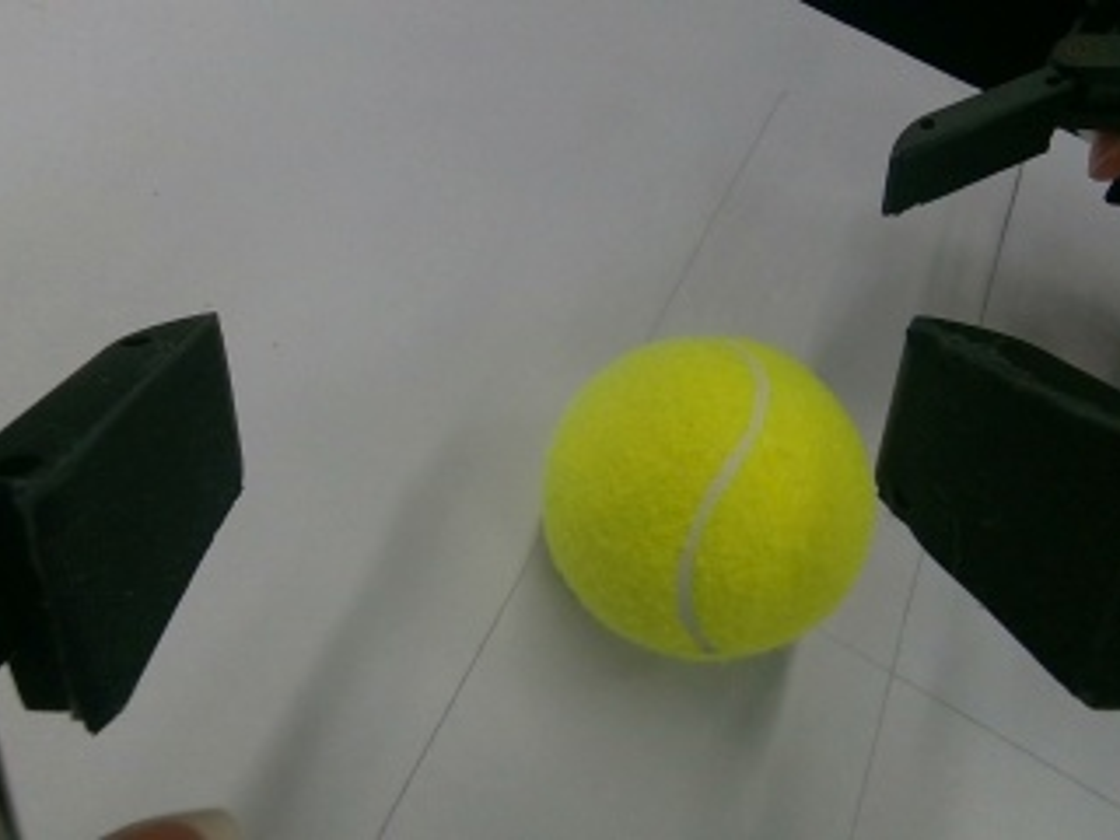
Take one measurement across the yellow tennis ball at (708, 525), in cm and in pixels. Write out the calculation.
Real span ≈ 6.2 cm
Endpoints: (708, 337), (708, 659)
Span in pixels = 659 − 337 = 322 px
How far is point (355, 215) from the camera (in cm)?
22.0
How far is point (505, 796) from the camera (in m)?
0.16
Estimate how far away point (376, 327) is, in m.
0.20
